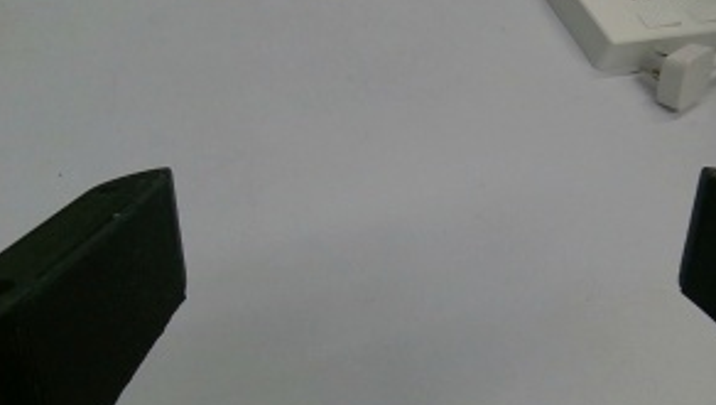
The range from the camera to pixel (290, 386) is 8.8 in.
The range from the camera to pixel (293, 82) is 12.4 in.
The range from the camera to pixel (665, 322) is 9.9 in.
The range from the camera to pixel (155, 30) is 12.9 in.
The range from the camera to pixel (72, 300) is 2.6 in.
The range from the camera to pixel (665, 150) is 12.4 in.
